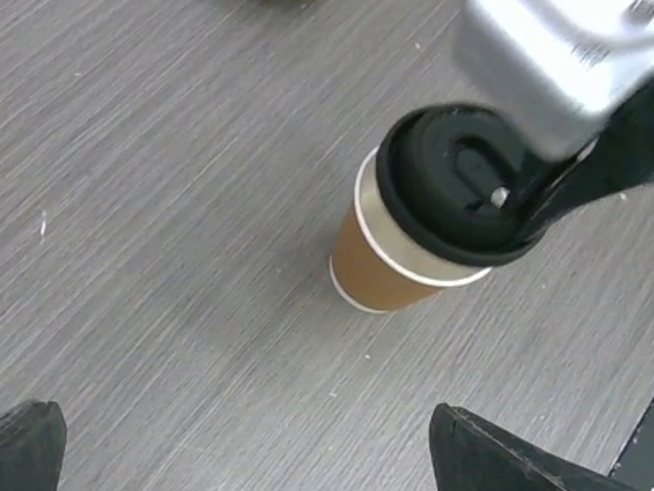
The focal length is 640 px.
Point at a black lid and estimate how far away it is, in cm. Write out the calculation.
Position in the image: (444, 158)
Edges: (442, 106), (467, 264)
Apparent span = sqrt((467 - 442)**2 + (264 - 106)**2) = 160 px
True span ~ 7.8 cm
Distance = focal length * true span / apparent span = 640 * 7.8 / 160 = 31.2 cm
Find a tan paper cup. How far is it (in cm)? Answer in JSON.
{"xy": [383, 272], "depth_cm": 33.8}
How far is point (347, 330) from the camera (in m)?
0.408
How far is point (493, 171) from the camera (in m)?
0.299
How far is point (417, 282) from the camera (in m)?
0.327
